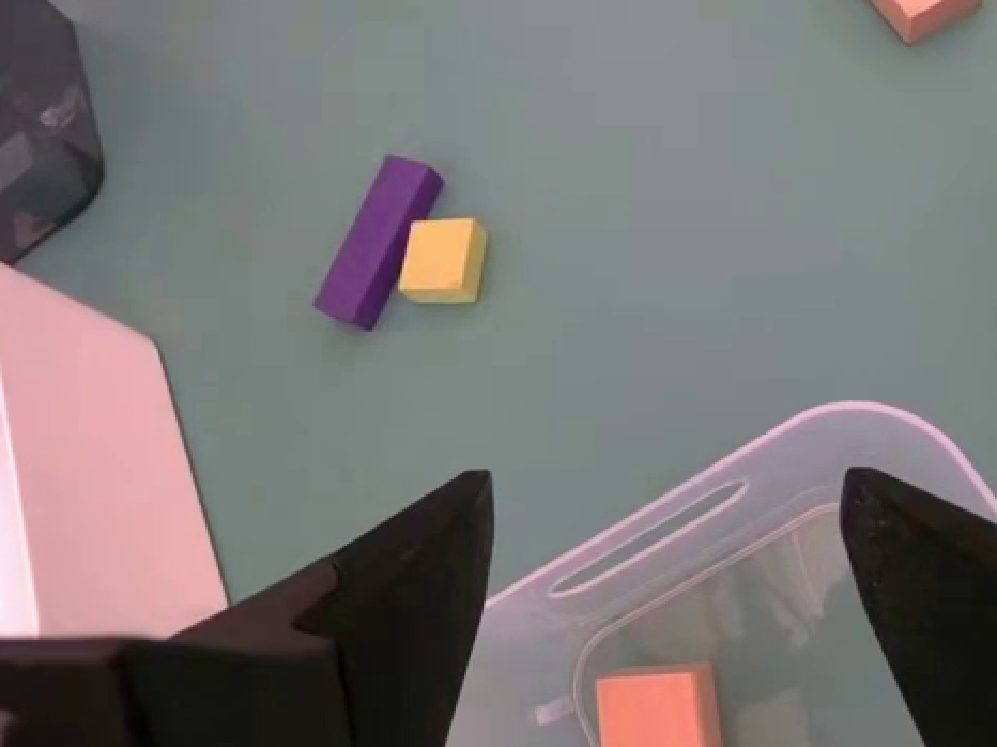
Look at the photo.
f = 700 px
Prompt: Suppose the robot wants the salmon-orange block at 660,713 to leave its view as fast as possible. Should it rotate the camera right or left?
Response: Left.

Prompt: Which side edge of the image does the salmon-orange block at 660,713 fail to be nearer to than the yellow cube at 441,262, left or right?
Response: Left.

